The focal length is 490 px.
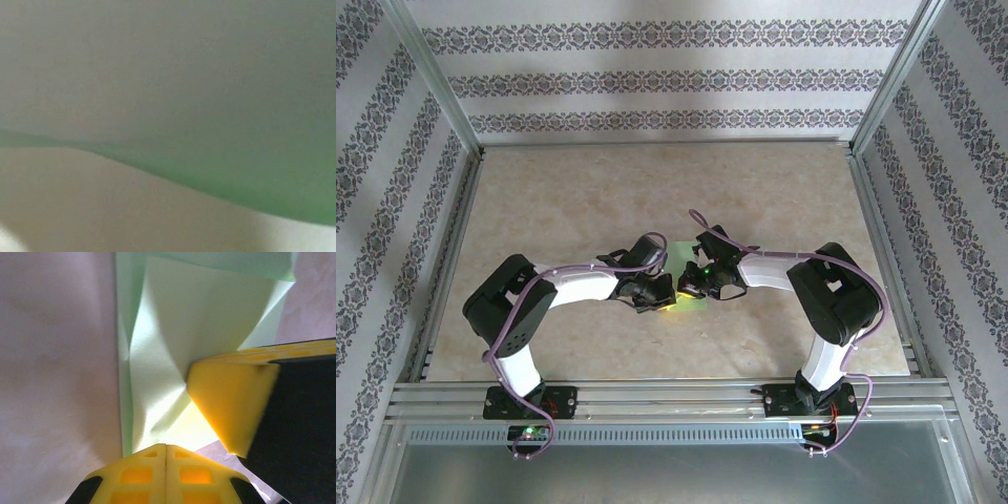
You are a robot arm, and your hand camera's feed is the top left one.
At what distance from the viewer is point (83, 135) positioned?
7.8 centimetres

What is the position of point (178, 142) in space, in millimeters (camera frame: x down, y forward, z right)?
(2, 69, 1)

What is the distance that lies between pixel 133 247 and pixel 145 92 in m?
0.026

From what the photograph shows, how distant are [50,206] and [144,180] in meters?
0.022

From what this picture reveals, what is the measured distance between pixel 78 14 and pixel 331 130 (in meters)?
0.038

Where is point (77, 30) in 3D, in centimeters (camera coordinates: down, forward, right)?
(-1.4, 7.3, -1.3)

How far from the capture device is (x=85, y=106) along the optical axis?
0.076 metres

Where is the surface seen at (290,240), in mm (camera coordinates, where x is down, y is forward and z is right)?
(15, 64, 16)

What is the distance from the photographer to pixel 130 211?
0.077 metres

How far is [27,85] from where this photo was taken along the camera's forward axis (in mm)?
81

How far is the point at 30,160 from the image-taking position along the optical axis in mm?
85

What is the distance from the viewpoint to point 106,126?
0.245 ft

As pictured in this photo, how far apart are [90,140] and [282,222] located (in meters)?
0.032

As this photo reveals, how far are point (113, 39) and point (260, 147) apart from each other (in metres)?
0.025

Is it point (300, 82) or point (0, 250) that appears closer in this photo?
point (300, 82)

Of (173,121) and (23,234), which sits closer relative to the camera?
(173,121)

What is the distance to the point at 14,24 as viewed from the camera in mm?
79

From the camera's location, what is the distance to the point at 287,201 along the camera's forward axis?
6.3 cm

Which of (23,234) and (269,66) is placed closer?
(269,66)

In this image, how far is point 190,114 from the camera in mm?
67
